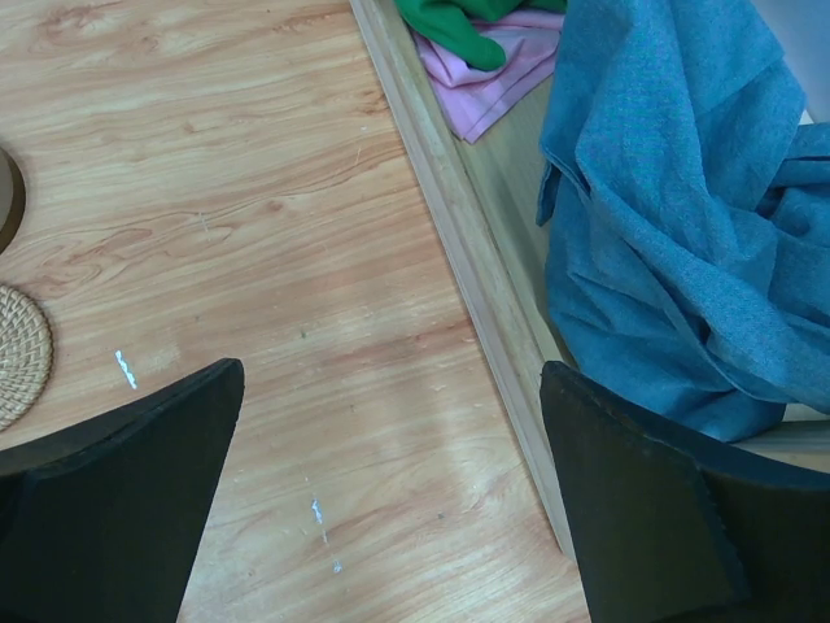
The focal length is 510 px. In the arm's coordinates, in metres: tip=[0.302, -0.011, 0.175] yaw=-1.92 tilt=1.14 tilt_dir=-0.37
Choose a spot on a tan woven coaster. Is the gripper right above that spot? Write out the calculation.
Tan woven coaster: at (23, 327)
Spot straight below the gripper: (385, 413)
Gap right in the picture ≈ -0.221 m
Gap up in the picture ≈ 0.048 m
Picture right, in the arm's axes = (cos(yaw), sin(yaw)) = (cos(-1.92), sin(-1.92)) = (-0.342, -0.940)
Picture up, in the arm's axes = (-sin(yaw), cos(yaw)) = (0.940, -0.342)
Move = gap right · picture right + gap up · picture up = -0.221 · (-0.342, -0.940) + 0.048 · (0.940, -0.342) = (0.121, 0.191) m
Goal = tip + move = (0.302, -0.011) + (0.121, 0.191) = (0.423, 0.180) m
Length of the move = √(0.121² + 0.191²) = 0.226 m
Lined up (within 0.02 m)? 0.226 ≥ 0.02, so no
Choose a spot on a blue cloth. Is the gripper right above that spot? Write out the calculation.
Blue cloth: at (687, 182)
Spot straight below the gripper: (385, 413)
Gap right in the picture ≈ 0.120 m
Gap up in the picture ≈ 0.083 m
Picture right, in the arm's axes = (cos(yaw), sin(yaw)) = (cos(-1.92), sin(-1.92)) = (-0.342, -0.940)
Picture up, in the arm's axes = (-sin(yaw), cos(yaw)) = (0.940, -0.342)
Move = gap right · picture right + gap up · picture up = 0.120 · (-0.342, -0.940) + 0.083 · (0.940, -0.342) = (0.037, -0.141) m
Goal = tip + move = (0.302, -0.011) + (0.037, -0.141) = (0.339, -0.152) m
Length of the move = √(0.037² + (-0.141)²) = 0.146 m
Lined up (within 0.02 m)? 0.146 ≥ 0.02, so no
